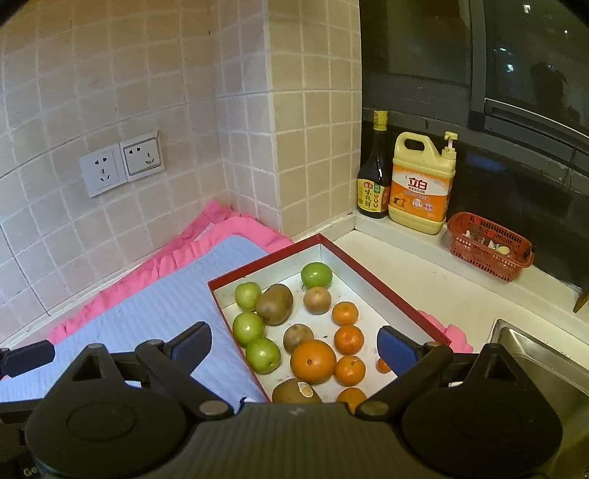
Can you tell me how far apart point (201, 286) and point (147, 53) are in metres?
0.494

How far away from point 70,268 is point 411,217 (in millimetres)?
774

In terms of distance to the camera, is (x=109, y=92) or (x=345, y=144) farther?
(x=345, y=144)

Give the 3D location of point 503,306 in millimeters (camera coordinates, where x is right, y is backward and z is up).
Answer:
(424, -445, -94)

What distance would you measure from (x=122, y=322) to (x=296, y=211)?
42.1cm

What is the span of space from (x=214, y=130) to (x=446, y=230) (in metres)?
0.596

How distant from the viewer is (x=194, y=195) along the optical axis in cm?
59.6

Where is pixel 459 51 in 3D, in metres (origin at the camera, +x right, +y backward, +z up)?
(0.332, -0.365, 0.427)

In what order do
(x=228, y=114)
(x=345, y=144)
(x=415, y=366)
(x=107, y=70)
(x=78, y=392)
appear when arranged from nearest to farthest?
(x=78, y=392), (x=415, y=366), (x=107, y=70), (x=228, y=114), (x=345, y=144)

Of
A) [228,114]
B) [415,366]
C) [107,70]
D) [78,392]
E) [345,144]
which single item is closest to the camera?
[78,392]

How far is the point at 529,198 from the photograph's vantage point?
1.347 feet

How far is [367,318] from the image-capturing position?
1.338 feet

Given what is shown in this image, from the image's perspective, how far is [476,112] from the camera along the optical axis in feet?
1.320

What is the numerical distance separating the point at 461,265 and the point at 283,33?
576 millimetres

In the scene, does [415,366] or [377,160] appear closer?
[415,366]

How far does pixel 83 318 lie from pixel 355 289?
557mm

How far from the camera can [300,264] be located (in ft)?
1.685

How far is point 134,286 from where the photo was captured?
518mm

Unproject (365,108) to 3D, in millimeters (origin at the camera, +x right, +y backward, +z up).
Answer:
(162, -569, 359)

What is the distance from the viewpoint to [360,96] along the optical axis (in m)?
0.539

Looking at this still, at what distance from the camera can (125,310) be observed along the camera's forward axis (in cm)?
46.8

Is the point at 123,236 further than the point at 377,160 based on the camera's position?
No

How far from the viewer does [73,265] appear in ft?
1.449
